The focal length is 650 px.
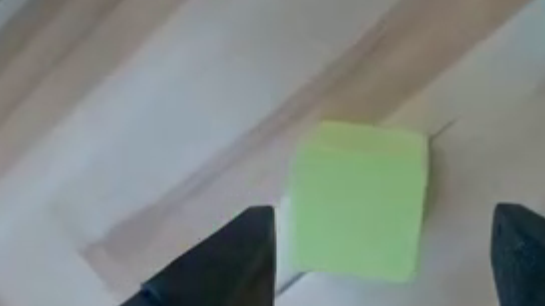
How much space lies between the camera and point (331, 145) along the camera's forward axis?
0.147 metres

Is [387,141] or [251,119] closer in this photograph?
[387,141]

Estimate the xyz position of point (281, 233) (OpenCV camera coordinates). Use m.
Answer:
(0.003, 0.022, 0.180)

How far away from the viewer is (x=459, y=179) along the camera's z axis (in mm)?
166

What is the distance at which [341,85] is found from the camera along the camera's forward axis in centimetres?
16.7

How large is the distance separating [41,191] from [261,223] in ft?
0.382

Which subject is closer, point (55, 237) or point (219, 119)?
point (219, 119)

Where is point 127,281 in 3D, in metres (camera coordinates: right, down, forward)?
(-0.042, 0.037, 0.196)

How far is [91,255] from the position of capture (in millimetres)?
197

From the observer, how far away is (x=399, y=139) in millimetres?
158

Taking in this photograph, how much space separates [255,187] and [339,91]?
0.117 feet

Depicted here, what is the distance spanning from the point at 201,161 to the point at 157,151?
0.042 feet

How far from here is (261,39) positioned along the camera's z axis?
0.170m

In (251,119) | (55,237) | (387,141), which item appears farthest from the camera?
(55,237)

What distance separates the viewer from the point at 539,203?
6.39 inches

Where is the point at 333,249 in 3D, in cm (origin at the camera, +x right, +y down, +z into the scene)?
(1.4, 2.2, 14.8)

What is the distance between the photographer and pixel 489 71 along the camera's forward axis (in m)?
0.158

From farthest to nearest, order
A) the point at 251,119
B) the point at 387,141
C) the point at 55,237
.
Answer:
the point at 55,237
the point at 251,119
the point at 387,141

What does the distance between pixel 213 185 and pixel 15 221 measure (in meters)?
0.063

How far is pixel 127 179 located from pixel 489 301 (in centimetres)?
10.6

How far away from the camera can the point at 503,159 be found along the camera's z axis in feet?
0.531

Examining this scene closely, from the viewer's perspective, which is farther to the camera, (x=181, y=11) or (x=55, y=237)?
(x=55, y=237)
